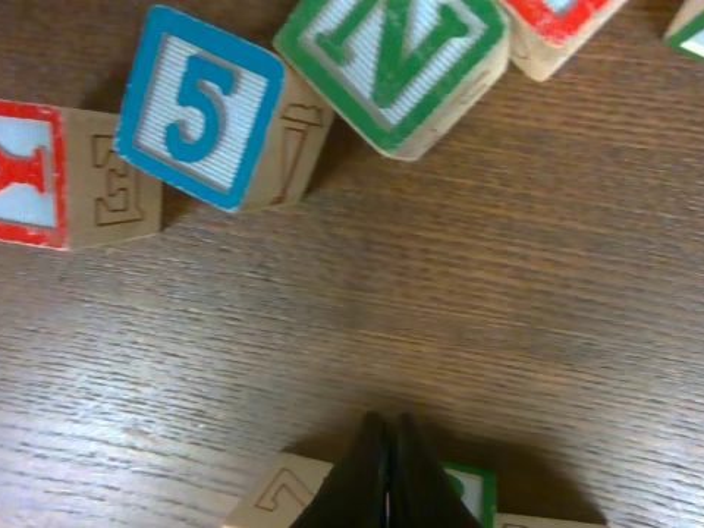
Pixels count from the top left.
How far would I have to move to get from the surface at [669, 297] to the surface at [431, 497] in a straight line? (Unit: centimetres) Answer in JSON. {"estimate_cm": 7.8}
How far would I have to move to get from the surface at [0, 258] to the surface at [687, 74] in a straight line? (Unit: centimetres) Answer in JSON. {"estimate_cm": 19.2}
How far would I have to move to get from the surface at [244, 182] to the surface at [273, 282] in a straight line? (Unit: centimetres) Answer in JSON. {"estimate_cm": 4.2}
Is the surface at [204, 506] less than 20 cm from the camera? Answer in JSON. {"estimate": true}
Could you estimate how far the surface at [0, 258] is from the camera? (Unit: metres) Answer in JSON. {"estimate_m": 0.154}
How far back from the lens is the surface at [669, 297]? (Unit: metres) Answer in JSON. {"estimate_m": 0.102}
